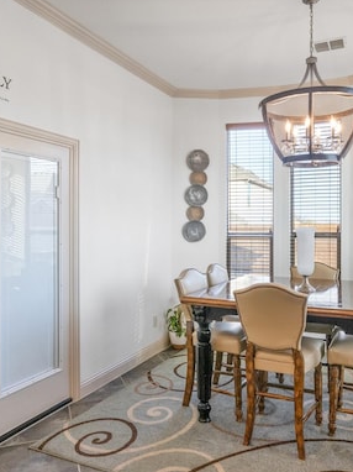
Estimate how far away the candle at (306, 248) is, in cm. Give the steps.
Edge pixels: (304, 226), (304, 276)
Real size ≈ 40.0 cm
Size in pixels = 276 − 226 = 50 px
Focal length ≈ 420 px
Distance from the camera = focal length × real size / size in pixels = 420 × 40.0 / 50 = 336.0 cm
